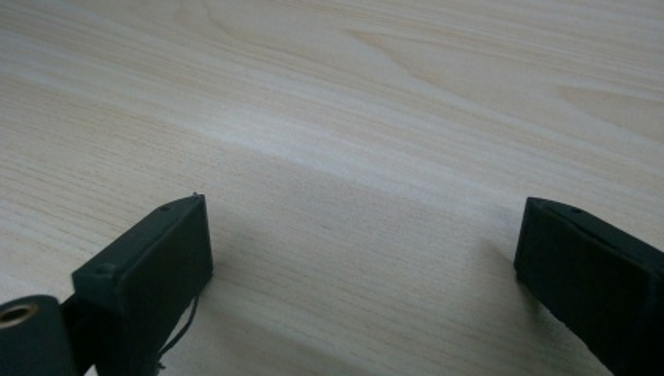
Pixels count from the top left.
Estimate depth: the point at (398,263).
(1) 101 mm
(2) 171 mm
1
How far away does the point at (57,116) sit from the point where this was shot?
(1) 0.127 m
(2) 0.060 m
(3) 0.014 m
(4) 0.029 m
1
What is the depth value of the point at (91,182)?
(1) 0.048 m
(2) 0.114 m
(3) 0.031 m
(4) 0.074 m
2
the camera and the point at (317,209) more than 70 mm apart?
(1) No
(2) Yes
2
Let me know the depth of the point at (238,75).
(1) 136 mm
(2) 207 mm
1
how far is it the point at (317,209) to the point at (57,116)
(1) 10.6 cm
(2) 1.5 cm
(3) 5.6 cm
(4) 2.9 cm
1
